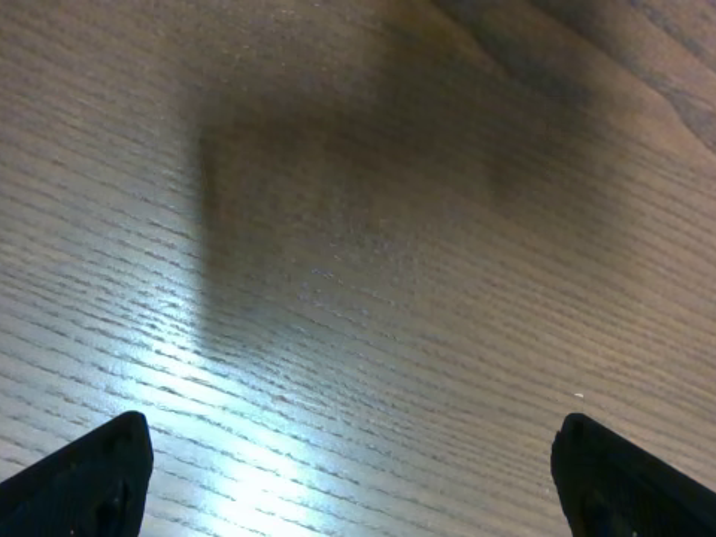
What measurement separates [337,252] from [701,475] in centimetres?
15.8

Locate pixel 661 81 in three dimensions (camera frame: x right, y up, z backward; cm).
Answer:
(9.3, 5.8, -15.0)

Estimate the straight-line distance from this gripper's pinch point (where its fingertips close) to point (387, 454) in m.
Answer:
0.073

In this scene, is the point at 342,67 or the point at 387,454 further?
the point at 387,454

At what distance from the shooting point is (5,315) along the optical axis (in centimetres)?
13.8

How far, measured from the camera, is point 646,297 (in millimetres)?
163

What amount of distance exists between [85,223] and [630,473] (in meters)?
0.142

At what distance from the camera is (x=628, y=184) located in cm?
15.5

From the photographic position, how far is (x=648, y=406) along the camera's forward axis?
170 mm

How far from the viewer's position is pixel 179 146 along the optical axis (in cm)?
13.6

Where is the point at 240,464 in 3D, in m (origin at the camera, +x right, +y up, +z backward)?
(-0.038, -0.064, -0.156)

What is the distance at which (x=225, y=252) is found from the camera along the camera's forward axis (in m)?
0.143

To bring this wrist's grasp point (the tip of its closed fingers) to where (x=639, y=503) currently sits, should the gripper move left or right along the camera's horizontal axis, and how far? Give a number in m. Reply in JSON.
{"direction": "right", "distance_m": 0.044}

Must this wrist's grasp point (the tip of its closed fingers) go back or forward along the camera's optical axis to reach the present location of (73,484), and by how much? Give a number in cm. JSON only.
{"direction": "back", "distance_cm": 2.4}

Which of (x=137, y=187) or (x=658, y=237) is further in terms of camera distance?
(x=658, y=237)

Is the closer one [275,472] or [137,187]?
[137,187]

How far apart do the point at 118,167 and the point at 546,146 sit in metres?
0.127

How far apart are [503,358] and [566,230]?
0.151ft

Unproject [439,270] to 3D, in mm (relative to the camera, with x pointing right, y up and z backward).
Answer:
(25, -1, -152)

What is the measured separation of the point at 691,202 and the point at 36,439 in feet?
0.725

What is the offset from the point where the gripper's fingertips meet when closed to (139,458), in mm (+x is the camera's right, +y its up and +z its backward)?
(-41, -4, 0)

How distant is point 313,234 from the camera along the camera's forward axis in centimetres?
14.5

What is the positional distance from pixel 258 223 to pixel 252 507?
9.4 cm

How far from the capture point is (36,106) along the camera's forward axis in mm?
130

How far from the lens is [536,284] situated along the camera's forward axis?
0.157 meters
